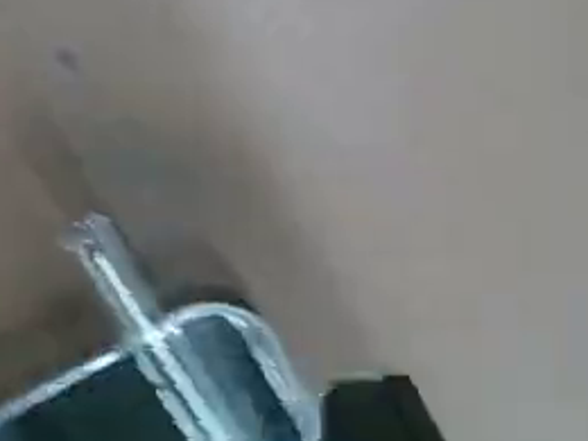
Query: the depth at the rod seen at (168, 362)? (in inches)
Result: 14.6 in
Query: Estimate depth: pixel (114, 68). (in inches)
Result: 13.2 in
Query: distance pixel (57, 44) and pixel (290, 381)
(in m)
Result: 0.164 m
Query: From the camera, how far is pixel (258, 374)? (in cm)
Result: 37.5 cm
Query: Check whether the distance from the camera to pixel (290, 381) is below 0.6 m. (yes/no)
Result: yes
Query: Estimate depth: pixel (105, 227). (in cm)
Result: 35.3 cm
